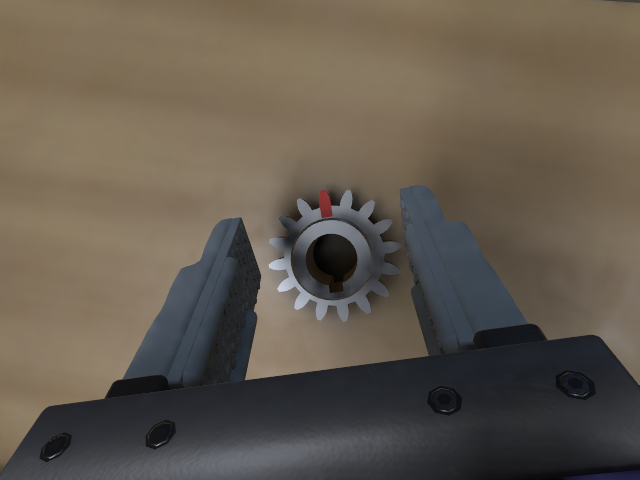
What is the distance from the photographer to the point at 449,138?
0.194 metres

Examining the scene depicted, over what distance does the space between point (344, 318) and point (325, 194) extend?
2.33 inches

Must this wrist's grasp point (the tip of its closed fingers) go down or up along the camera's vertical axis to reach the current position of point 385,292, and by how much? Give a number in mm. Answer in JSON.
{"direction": "down", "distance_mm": 26}

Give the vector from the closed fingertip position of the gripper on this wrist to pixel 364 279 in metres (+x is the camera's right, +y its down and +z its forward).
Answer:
(0.017, 0.019, 0.021)

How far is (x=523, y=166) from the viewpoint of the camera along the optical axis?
19.2 centimetres

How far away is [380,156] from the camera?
0.198 m

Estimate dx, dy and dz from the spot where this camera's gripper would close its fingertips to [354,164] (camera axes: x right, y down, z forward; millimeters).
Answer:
(15, -35, 46)

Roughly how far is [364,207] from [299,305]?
2.19 inches

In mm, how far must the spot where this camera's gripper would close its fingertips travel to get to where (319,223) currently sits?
22

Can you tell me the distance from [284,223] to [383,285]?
2.16 inches

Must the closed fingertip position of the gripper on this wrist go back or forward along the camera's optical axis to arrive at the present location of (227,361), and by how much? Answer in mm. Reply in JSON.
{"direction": "back", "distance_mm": 40}

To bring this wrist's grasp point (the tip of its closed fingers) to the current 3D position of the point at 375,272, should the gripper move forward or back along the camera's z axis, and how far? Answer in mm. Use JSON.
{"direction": "forward", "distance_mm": 36}

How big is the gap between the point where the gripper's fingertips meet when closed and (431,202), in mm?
43

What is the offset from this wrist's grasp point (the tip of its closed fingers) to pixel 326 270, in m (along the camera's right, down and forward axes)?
(0.001, 0.017, 0.050)

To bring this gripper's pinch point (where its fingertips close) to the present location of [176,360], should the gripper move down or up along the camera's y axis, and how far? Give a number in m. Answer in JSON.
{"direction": "down", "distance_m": 0.029}

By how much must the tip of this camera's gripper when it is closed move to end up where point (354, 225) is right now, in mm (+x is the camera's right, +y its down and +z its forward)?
(13, -4, 21)

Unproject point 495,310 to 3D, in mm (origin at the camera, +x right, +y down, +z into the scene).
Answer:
(36, 14, 84)

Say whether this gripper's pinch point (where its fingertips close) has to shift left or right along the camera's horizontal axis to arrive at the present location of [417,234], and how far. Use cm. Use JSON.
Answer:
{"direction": "right", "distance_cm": 2.5}

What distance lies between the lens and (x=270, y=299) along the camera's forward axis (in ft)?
0.681

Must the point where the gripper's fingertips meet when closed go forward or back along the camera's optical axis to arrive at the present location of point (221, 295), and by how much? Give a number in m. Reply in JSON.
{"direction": "back", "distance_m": 0.042}
